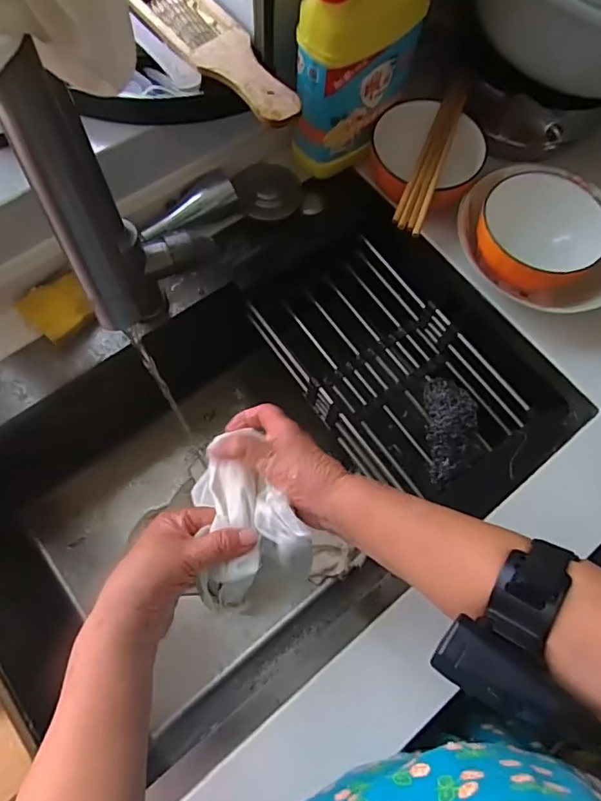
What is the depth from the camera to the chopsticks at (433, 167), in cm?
56.8
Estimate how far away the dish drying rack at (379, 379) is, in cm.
62.6
